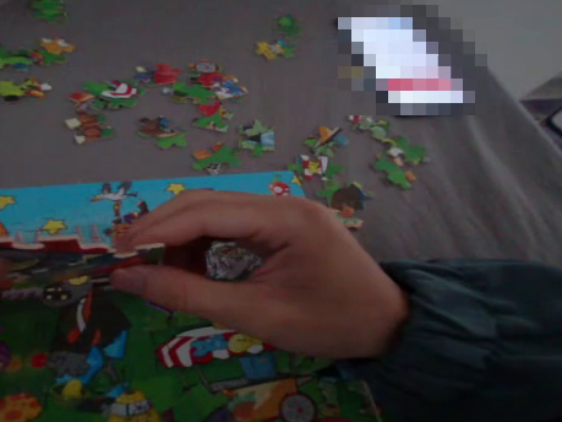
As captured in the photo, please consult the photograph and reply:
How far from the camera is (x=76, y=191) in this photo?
0.231 metres

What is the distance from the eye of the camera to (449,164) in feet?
1.162

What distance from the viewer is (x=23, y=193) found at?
0.218 metres

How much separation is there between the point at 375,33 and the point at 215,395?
17.40 inches

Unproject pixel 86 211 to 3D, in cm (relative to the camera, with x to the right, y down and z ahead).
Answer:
(-12.2, 0.1, 22.7)

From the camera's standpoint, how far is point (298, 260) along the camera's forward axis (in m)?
0.149

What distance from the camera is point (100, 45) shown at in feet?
0.944

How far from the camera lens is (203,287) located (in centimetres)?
14.6

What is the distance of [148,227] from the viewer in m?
0.147

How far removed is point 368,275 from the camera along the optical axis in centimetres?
16.3

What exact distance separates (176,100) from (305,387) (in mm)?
265

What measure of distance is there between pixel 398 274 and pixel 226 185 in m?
0.134

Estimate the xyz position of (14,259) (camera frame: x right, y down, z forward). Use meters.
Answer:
(-0.078, 0.020, 0.103)

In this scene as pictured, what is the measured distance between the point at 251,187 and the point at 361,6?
32.3cm

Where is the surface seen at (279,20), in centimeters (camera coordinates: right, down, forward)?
(-0.2, -24.6, 37.3)

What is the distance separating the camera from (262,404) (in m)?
0.215
